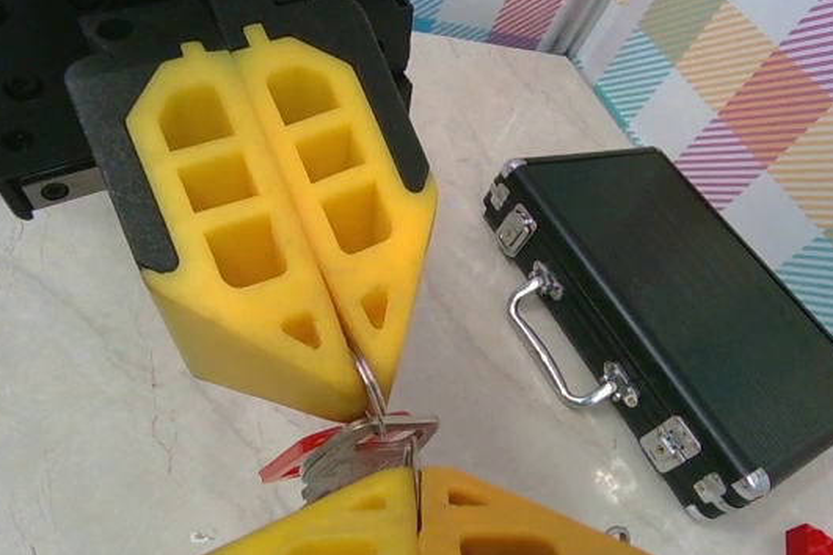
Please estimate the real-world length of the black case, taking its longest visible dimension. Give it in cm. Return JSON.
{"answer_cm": 29.0}
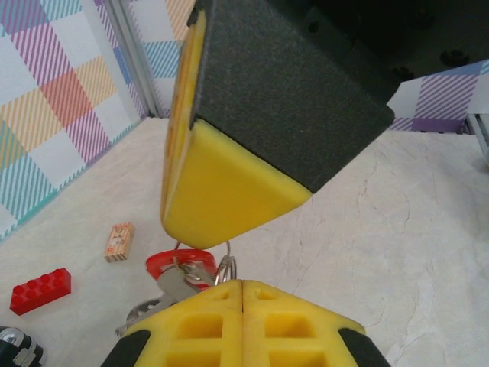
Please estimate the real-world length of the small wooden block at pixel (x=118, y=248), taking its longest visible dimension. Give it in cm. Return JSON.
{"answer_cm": 6.0}
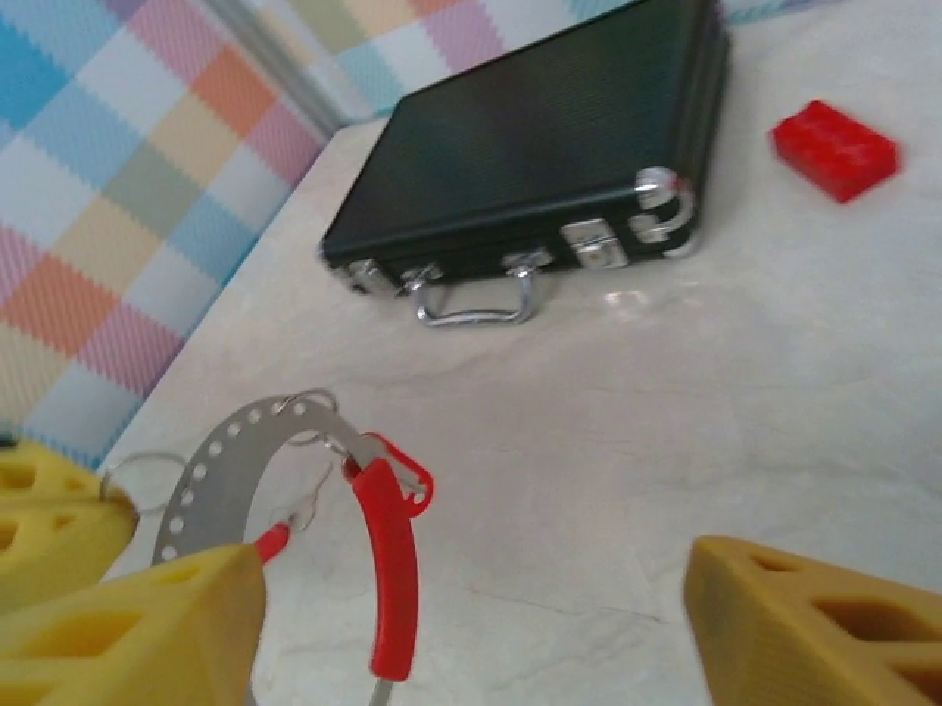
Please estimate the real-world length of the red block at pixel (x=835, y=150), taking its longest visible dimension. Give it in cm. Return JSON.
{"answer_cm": 6.1}
